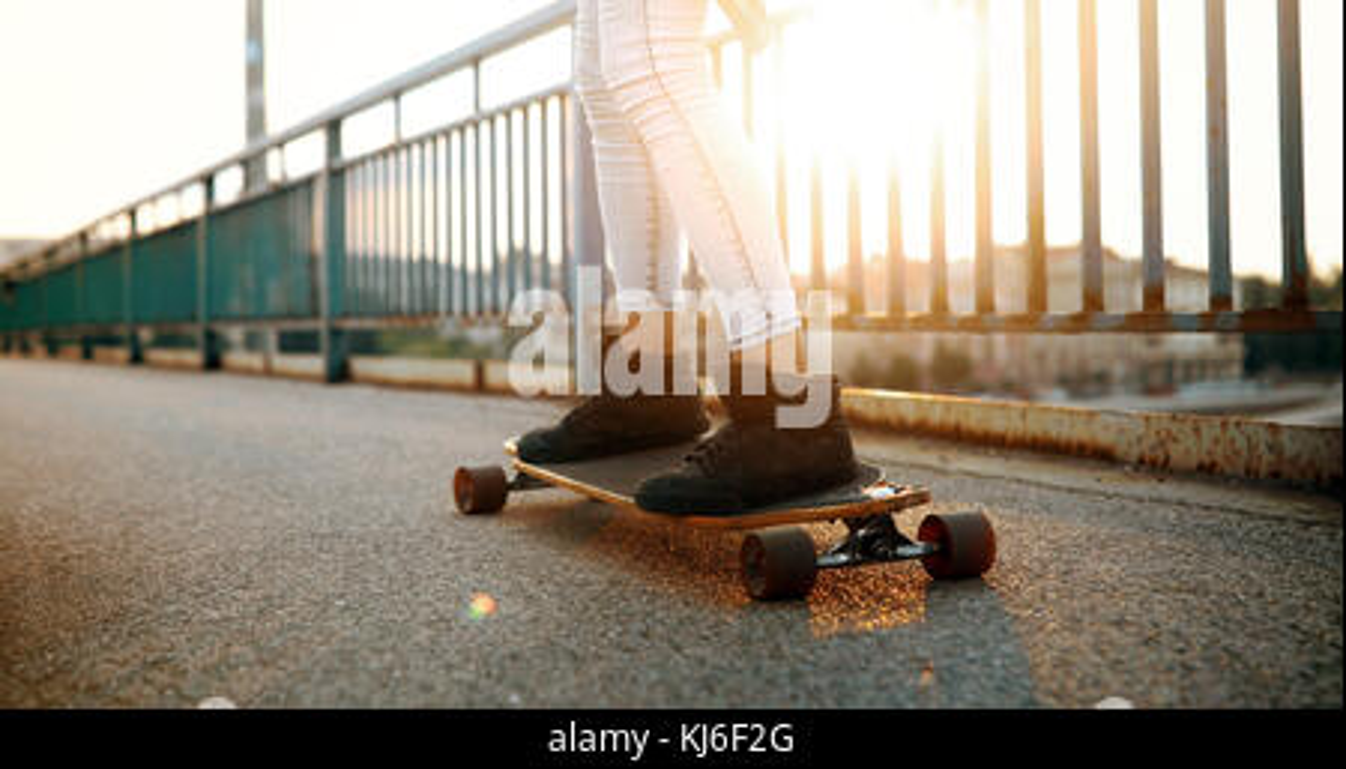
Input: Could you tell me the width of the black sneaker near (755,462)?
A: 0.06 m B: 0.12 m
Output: B
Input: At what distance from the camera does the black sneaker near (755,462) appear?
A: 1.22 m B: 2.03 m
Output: A
